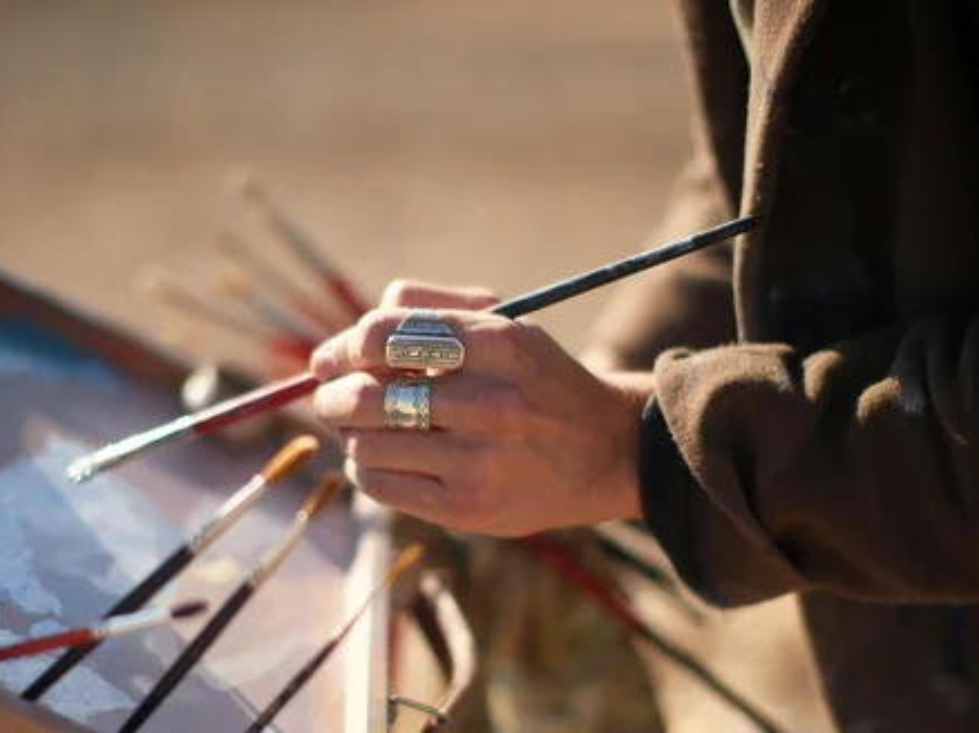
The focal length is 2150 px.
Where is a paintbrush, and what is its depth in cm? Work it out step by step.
Location: (309, 383)
Endpoints: (68, 470), (758, 222)
Apparent size = √((758 − 68)² + (470 − 222)²) = 733 px
Physical size ≈ 27.0 cm
Distance = focal length × physical size ÷ apparent size = 2150 × 27.0 ÷ 733 = 79.2 cm
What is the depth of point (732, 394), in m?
0.747
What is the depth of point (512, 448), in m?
0.755
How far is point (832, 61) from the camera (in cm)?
77.8
